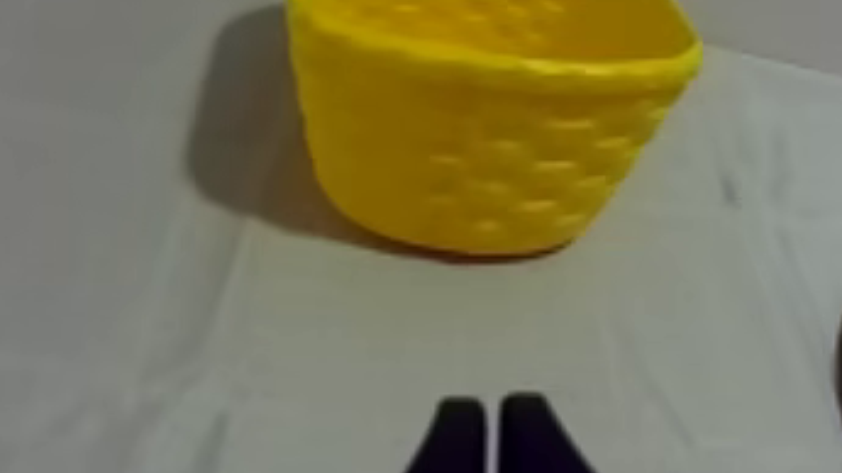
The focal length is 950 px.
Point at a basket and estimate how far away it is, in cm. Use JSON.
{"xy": [523, 130], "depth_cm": 39.7}
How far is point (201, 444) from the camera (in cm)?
33.9
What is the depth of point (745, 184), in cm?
55.6
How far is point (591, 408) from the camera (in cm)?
39.0
